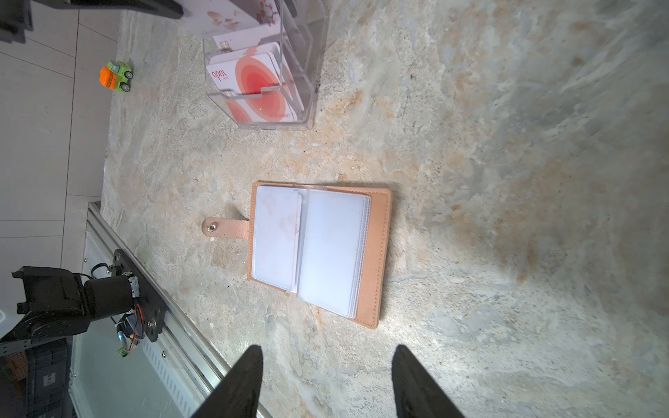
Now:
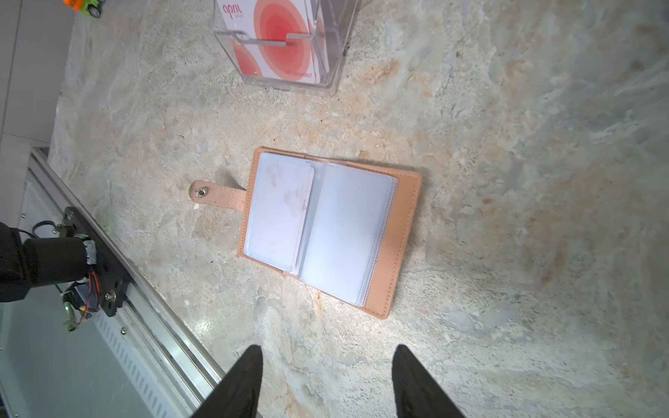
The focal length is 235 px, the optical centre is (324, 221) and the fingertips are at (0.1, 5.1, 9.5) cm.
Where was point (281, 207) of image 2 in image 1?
[278, 232]
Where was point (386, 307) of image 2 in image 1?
[374, 317]
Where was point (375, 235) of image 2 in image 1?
[357, 250]
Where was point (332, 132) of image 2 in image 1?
[314, 160]
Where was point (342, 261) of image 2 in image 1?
[332, 276]
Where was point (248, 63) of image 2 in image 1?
[239, 113]
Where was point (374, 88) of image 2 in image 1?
[344, 117]
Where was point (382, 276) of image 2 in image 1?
[368, 288]
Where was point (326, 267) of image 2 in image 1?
[319, 283]
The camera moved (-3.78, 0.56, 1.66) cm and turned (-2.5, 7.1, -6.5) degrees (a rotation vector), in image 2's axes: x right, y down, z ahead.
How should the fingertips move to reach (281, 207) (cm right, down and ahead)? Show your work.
Match in image 1: (278, 232)
Lens distortion: small
With the camera's turn undone = (278, 232) rotated by (2.5, -7.1, 6.5) degrees = (247, 215)
Shift in x = 247 − 281 = -34 px
Pixels from centre = 247 − 324 = -77 px
Depth = (focal length × move right − pixels from centre × move ahead) / shift = (235 × (-3.78) − (-77) × 1.66) / (-34) = (-888.3 − (-127.82)) / (-34) = -760.48 / (-34) = 22.4 cm
Right of the camera = (x − centre x) × depth / focal length = (281 − 324) × 22.4 / 235 = -4.1 cm
Down from the camera = (y − centre y) × depth / focal length = (207 − 221) × 22.4 / 235 = -1.3 cm
From the fingertips = (right, down, depth) − fingertips = (-4.1, -1.3, 22.4) − (0.1, 5.1, 9.5) = (-4.2, -6.4, 12.9) cm
Between the fingers? no
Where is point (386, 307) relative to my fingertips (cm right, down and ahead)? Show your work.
Match in image 1: (374, 317)
Lens distortion: small
With the camera's turn undone = (374, 317) rotated by (2.5, -7.1, 6.5) degrees = (333, 307)
Shift in x = 333 − 386 = -53 px
Pixels from centre = 333 − 324 = 9 px
Depth = (focal length × move right − pixels from centre × move ahead) / shift = (235 × (-3.78) − 9 × 1.66) / (-53) = (-888.3 − 14.94) / (-53) = -903.24 / (-53) = 17.0 cm
Right of the camera ≈ 4.5 cm
Down from the camera ≈ 5.7 cm
From the fingertips = (right, down, depth) − fingertips = (4.5, 5.7, 17.0) − (0.1, 5.1, 9.5) = (4.4, 0.6, 7.5) cm
Between the fingers? no
